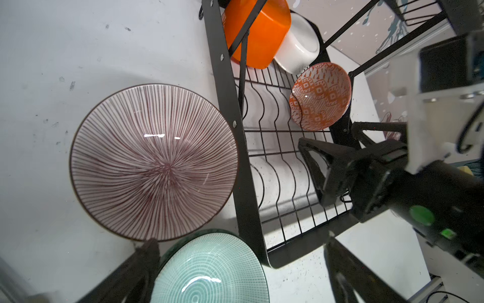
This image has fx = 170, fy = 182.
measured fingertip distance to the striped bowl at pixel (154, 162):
4.6 in
